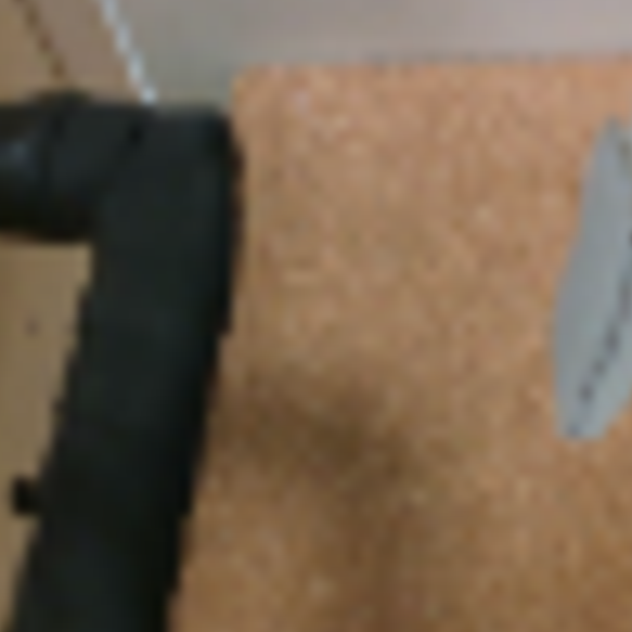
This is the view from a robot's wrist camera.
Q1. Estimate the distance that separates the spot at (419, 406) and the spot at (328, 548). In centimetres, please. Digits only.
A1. 5.3

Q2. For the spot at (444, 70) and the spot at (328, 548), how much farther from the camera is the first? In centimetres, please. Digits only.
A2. 8.8

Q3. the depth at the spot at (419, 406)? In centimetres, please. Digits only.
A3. 41.9

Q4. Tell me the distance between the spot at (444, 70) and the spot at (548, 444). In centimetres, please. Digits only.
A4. 15.3

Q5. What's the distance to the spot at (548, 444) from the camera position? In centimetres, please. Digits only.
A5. 40.5

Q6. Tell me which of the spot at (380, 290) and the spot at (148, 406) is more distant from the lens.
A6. spot at (380, 290)

